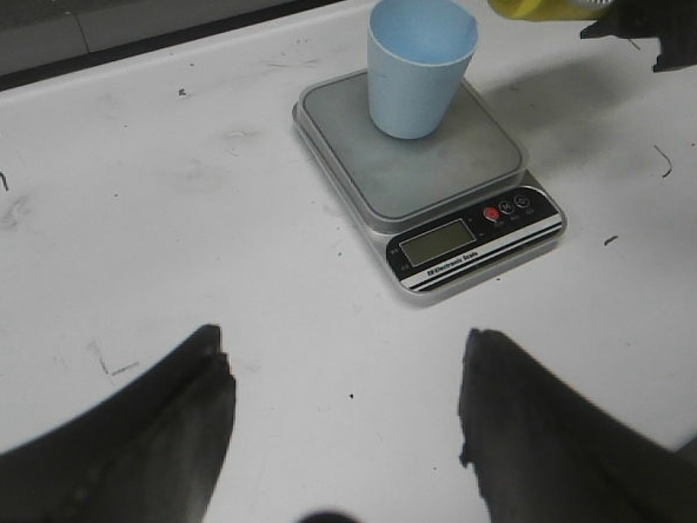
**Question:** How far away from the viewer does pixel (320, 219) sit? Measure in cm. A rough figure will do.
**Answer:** Measured from the camera, pixel (320, 219) is 44 centimeters away.

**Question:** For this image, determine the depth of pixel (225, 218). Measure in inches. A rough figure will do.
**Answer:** The estimated depth of pixel (225, 218) from the camera is 17 inches.

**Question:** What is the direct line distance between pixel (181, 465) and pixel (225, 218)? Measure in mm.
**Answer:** Measured in 3D, the distance from pixel (181, 465) to pixel (225, 218) is 353 millimeters.

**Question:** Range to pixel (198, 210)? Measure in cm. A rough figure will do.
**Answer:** Seen from the camera, pixel (198, 210) lies at a depth of 44 centimeters.

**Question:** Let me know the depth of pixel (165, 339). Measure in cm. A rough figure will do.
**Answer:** In this image, the depth of pixel (165, 339) is roughly 38 centimeters.

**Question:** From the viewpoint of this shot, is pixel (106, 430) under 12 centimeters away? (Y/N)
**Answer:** Y

